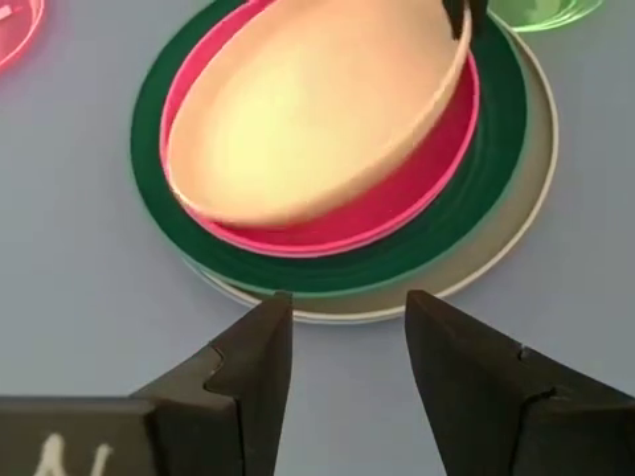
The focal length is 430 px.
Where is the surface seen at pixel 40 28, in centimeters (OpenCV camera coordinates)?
(-24.8, -18.7, 37.6)

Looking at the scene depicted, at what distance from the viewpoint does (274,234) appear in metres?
0.244

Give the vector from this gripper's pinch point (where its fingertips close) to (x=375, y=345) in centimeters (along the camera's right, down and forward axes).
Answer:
(2.5, 4.2, 13.9)

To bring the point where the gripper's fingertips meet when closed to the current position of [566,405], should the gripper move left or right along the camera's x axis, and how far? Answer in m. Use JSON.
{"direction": "right", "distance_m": 0.024}

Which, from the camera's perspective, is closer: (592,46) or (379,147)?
(379,147)

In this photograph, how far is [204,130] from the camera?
0.271m

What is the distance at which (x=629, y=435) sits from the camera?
0.041 meters

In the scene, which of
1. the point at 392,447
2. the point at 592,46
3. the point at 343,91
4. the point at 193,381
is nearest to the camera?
the point at 193,381

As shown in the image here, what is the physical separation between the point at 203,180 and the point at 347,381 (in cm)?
14.4

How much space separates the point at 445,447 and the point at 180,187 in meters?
0.208

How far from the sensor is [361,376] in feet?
0.799

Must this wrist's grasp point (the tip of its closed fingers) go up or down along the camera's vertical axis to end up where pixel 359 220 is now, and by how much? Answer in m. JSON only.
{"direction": "up", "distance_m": 0.030}

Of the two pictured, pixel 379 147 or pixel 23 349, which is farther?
pixel 23 349

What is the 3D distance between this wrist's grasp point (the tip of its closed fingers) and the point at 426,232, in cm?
14.6

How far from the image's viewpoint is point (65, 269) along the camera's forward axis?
0.287 metres

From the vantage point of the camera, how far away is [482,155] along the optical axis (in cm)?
25.5

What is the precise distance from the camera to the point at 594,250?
0.842 feet

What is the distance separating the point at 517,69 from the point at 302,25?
0.457 feet

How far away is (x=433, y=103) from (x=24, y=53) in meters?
0.359

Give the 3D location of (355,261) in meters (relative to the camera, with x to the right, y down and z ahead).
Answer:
(0.021, 0.013, 0.244)

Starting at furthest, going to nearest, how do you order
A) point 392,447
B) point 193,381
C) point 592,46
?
point 592,46 → point 392,447 → point 193,381

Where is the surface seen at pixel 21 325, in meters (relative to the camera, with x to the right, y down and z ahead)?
(-0.194, 0.058, 0.275)

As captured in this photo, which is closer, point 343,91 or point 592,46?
point 343,91

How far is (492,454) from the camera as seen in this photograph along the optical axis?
6.6 centimetres

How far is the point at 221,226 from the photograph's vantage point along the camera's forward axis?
0.807ft

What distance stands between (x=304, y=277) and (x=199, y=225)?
7.1 centimetres

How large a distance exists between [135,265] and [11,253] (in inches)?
3.77
